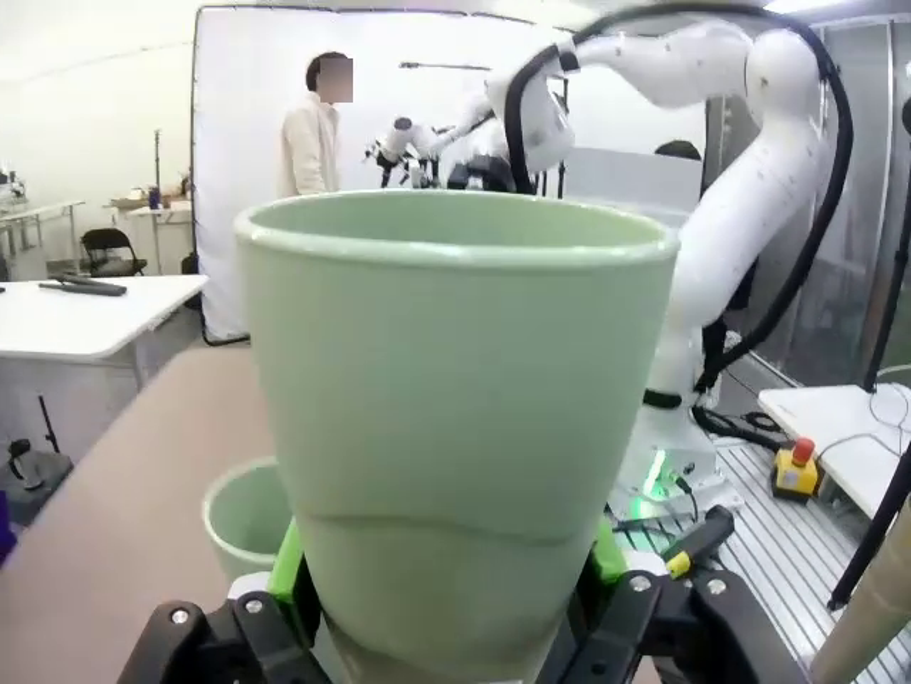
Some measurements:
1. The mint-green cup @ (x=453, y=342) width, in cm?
5.8 centimetres
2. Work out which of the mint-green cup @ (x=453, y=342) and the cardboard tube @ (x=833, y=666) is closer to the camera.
the mint-green cup
